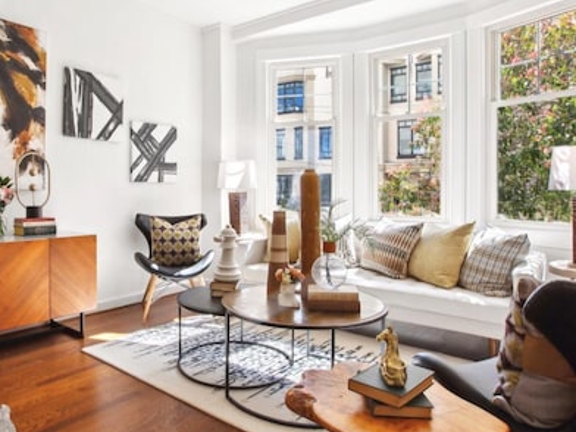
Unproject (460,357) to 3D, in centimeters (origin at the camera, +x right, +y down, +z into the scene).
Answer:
(109, 91, 322)

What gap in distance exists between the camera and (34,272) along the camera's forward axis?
292cm

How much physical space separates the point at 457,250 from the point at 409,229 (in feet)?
1.34

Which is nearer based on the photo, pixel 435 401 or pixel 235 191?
pixel 435 401

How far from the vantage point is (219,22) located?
481cm

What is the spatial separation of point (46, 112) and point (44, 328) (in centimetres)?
171

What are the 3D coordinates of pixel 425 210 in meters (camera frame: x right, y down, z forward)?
(1.26, -0.06, 4.54)

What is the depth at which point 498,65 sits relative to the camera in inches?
163

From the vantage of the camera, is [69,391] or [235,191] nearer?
[69,391]

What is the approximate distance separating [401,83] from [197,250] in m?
2.56

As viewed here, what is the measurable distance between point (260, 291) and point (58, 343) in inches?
63.1

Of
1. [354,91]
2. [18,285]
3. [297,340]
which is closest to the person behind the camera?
[18,285]

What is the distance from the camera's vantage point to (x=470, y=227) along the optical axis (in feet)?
11.7

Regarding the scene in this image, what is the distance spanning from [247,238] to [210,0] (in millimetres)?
2296

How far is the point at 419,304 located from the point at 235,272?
1318 mm

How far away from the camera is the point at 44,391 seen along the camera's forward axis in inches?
94.3

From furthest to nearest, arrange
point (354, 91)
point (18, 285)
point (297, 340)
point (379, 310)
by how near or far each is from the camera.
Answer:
point (354, 91), point (297, 340), point (18, 285), point (379, 310)

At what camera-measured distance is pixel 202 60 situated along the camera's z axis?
196 inches

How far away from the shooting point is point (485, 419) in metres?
1.27

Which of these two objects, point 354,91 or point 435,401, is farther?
point 354,91

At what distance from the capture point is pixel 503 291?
3220 mm

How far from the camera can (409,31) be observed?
4470 millimetres

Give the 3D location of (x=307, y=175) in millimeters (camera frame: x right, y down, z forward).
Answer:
(92, -210, 2390)
